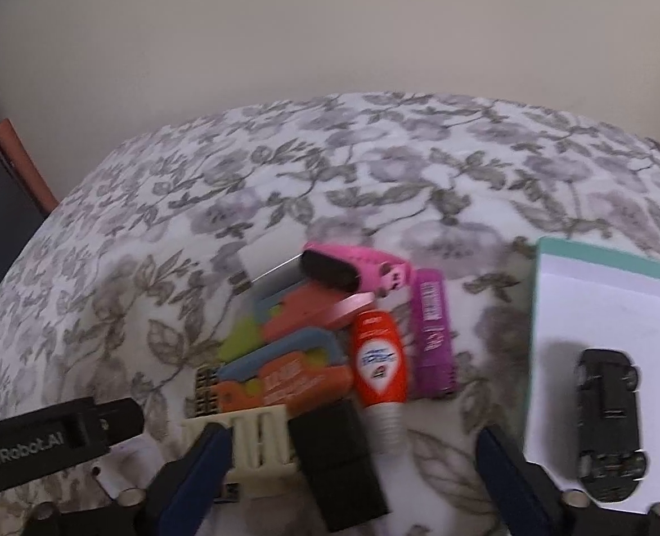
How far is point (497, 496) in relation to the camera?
0.075m

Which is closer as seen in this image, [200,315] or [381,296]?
[381,296]

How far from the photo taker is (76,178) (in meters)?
0.998

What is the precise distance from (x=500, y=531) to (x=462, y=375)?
0.279 ft

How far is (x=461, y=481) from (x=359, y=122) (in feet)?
1.248

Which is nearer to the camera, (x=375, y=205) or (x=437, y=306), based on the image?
(x=437, y=306)

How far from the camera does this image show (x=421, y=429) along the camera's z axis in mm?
154

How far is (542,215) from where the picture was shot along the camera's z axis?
22.5cm

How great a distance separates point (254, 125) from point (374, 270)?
1.259ft

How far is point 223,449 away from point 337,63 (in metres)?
0.527

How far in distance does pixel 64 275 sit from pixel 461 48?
60.1cm

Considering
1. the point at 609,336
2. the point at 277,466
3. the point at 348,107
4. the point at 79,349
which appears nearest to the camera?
the point at 277,466

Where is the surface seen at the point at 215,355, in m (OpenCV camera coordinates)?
(-0.076, 0.056, 0.215)

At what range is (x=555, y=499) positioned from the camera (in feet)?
0.181

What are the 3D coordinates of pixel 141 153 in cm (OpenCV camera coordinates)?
(-36.0, -23.5, 57.5)

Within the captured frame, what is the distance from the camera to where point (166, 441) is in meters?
0.180

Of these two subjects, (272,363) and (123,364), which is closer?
(272,363)

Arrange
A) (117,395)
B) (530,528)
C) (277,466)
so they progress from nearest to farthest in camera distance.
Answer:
(530,528) < (277,466) < (117,395)

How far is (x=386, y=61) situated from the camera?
0.436m

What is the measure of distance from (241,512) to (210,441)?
0.096 m

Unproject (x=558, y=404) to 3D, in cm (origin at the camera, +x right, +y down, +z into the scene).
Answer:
(11.7, 6.5, 13.9)

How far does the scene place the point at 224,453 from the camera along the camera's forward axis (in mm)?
92

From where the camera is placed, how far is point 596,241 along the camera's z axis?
19.8 cm
